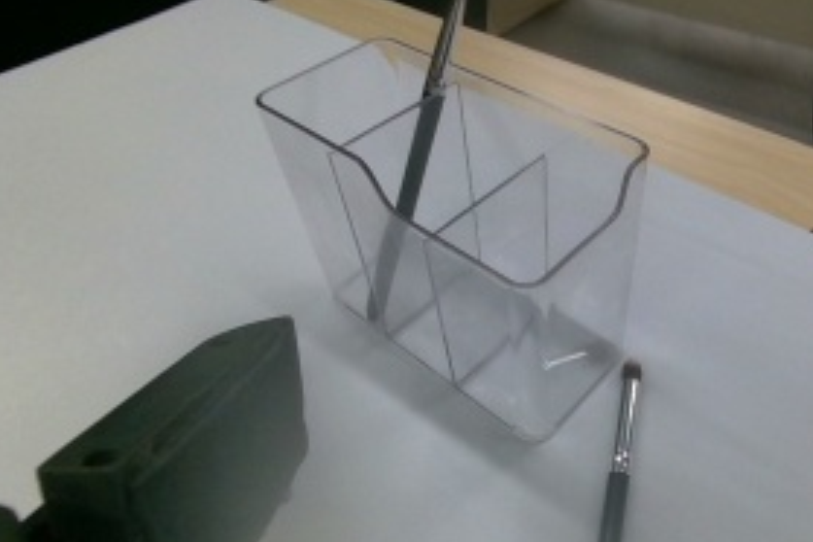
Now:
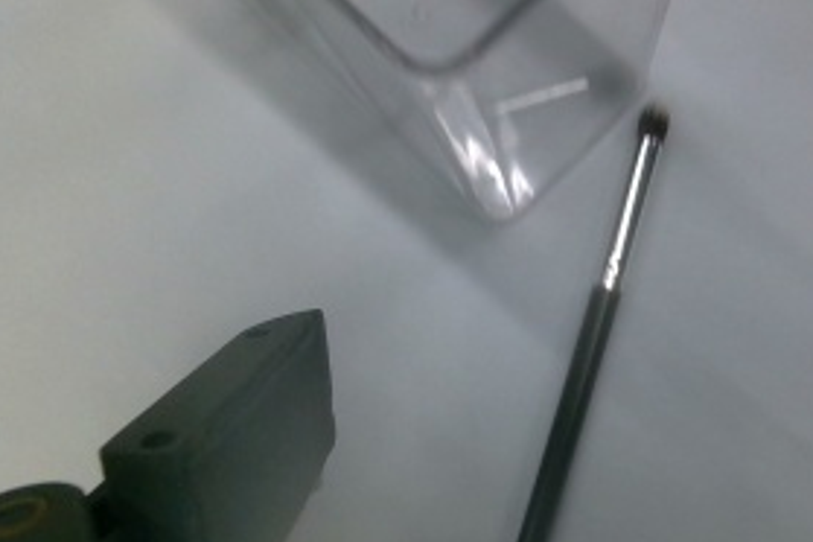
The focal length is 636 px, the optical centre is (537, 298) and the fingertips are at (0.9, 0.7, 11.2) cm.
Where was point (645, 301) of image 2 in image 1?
[647, 484]
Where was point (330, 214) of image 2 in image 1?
[413, 444]
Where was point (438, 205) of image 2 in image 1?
[491, 435]
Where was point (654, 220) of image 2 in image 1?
[642, 432]
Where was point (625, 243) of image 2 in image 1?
[629, 436]
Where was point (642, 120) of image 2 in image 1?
[625, 369]
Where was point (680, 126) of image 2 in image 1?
[649, 374]
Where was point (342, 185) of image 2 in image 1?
[422, 425]
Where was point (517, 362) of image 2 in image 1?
[558, 534]
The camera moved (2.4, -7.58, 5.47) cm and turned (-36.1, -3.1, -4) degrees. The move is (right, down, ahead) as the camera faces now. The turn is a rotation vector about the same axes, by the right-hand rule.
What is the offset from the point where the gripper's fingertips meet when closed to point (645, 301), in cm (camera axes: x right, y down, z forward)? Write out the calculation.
Match in image 1: (647, 484)
Lens distortion: small
Without the rotation = (647, 484) rotated by (36.1, 3.1, 4) degrees = (687, 78)
Shift in y = 78 - 301 = -223 px
Pixels from centre = 78 - 298 = -220 px
Depth = (focal length * move down - pixels from centre * move ahead) / shift = (636 * (-7.58) - (-220) * 5.47) / (-223) = (-4820.88 - (-1203.4)) / (-223) = -3617.48 / (-223) = 16.2 cm
Right of the camera = (x - centre x) * depth / focal length = (645 - 537) * 16.2 / 636 = 2.8 cm
Down from the camera = (y - centre y) * depth / focal length = (301 - 298) * 16.2 / 636 = 0.1 cm
From the fingertips = (right, down, depth) - fingertips = (2.8, 0.1, 16.2) - (0.9, 0.7, 11.2) = (1.9, -0.6, 5.0) cm
If I closed now, would that point be between the fingertips? no
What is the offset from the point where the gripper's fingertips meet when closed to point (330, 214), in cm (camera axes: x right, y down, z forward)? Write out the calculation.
Match in image 1: (413, 444)
Lens distortion: small
Without the rotation = (413, 444) rotated by (36.1, 3.1, 4) degrees = (447, 18)
Shift in y = 18 - 214 = -196 px
Pixels from centre = 18 - 298 = -280 px
Depth = (focal length * move down - pixels from centre * move ahead) / shift = (636 * (-7.58) - (-280) * 5.47) / (-196) = (-4820.88 - (-1531.6)) / (-196) = -3289.28 / (-196) = 16.8 cm
Right of the camera = (x - centre x) * depth / focal length = (330 - 537) * 16.8 / 636 = -5.5 cm
Down from the camera = (y - centre y) * depth / focal length = (214 - 298) * 16.8 / 636 = -2.2 cm
From the fingertips = (right, down, depth) - fingertips = (-5.5, -2.2, 16.8) - (0.9, 0.7, 11.2) = (-6.4, -2.9, 5.6) cm
If I closed now, would that point be between the fingertips? no
